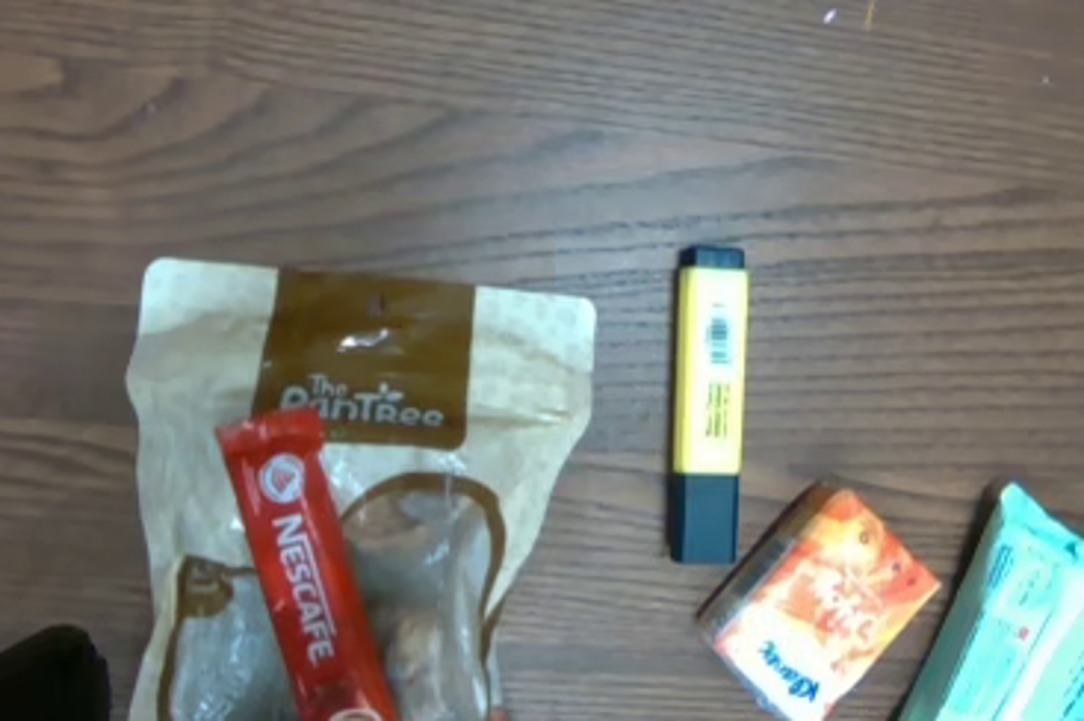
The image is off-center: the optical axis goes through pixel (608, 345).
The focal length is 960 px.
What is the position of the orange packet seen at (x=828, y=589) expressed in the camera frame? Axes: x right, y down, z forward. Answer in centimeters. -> (8.0, 8.8, 34.5)
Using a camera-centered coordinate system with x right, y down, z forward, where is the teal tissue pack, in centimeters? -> (17.0, 10.4, 36.1)
